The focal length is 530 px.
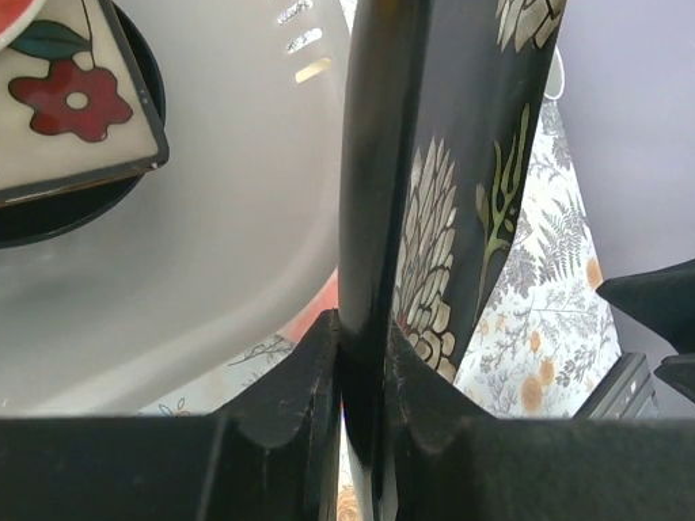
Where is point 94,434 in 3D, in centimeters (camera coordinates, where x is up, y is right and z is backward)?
(-1.1, -1.6, -3.4)

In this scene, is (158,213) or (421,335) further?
(158,213)

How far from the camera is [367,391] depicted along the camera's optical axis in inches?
4.48

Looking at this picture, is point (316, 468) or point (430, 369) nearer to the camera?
point (316, 468)

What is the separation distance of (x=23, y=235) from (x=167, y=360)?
95 mm

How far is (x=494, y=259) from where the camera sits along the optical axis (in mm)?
225

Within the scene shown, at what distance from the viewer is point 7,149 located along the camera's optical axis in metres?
0.20

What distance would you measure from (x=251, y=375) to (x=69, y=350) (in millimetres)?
107

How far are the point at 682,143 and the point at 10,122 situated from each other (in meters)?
0.67

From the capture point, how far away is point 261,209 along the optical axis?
222 mm

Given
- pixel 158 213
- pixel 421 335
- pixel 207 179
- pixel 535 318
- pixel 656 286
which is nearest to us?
pixel 421 335

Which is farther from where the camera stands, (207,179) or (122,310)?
(122,310)

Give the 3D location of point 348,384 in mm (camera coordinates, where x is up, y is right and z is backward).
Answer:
(-27, 0, -118)

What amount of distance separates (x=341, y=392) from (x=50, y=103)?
7.16 inches

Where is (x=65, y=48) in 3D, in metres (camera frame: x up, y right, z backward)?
(0.089, -0.118, -0.225)

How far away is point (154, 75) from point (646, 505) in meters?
0.27

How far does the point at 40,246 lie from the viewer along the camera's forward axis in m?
0.26

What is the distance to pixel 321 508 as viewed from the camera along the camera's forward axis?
3.14 inches

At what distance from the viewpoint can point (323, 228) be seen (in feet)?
0.66

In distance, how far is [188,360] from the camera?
16.4cm

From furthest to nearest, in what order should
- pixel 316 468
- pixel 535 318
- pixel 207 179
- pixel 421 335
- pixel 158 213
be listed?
1. pixel 535 318
2. pixel 158 213
3. pixel 207 179
4. pixel 421 335
5. pixel 316 468

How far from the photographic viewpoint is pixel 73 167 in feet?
0.69

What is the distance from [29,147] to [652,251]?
69.9 cm
